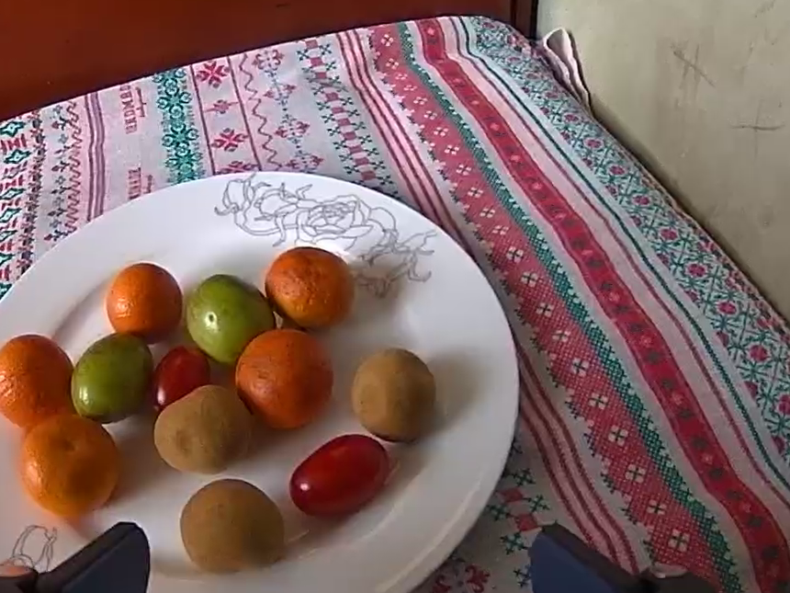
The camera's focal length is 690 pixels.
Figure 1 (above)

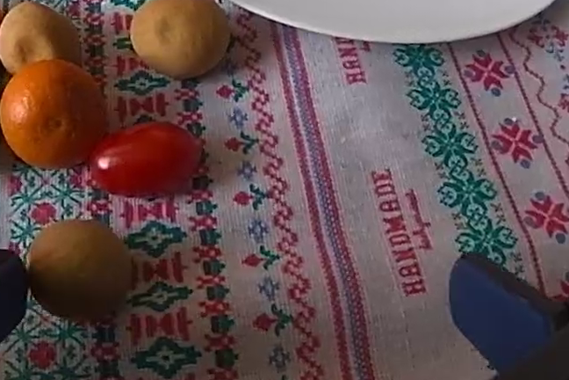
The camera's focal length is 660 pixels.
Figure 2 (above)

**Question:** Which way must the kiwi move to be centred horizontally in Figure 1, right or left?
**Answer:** right

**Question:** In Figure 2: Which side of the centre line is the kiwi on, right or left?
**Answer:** left

